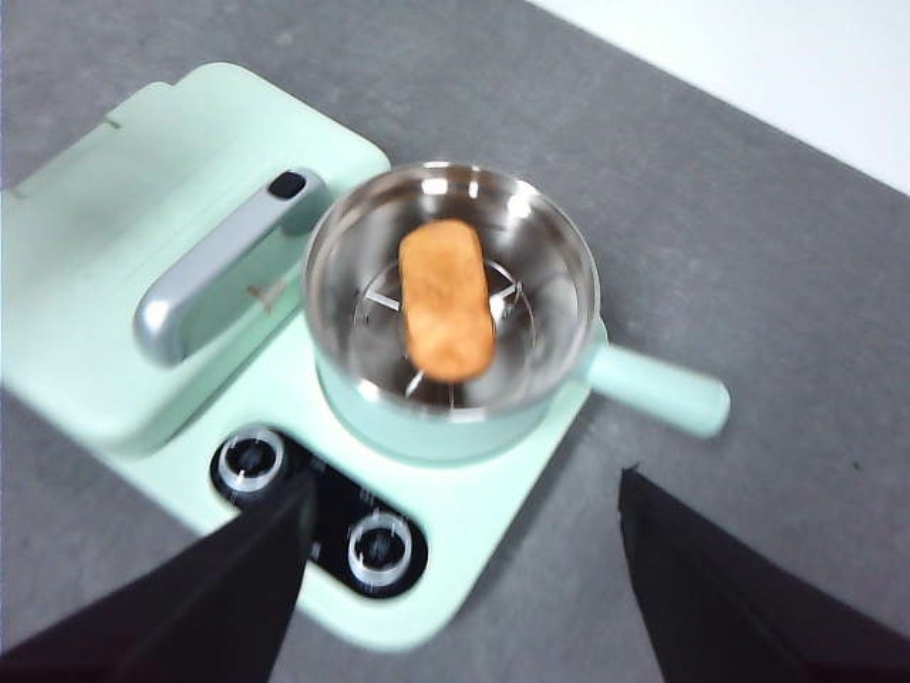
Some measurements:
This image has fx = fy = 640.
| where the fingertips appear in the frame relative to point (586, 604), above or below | above |
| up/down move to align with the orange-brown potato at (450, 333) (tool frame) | down: 44 mm |
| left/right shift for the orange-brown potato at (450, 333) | left: 9 mm |
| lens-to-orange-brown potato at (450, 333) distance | 327 mm |
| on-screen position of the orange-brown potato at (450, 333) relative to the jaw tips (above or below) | above |
